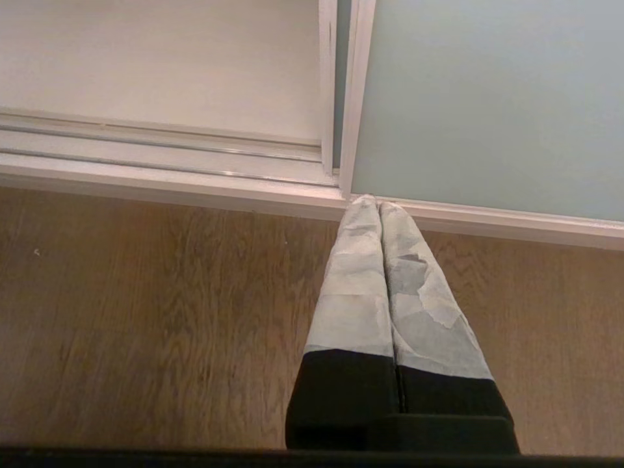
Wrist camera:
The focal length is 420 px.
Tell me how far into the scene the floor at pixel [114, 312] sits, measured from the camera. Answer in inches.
~27.6 in

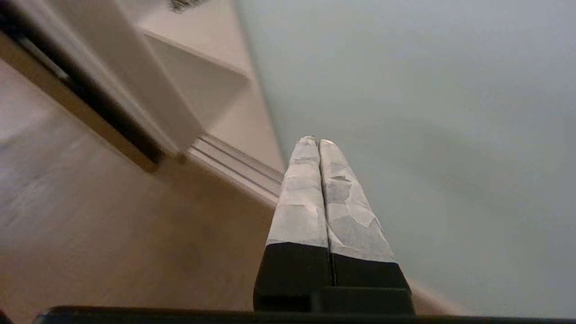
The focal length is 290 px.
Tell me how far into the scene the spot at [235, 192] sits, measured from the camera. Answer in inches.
~41.5 in

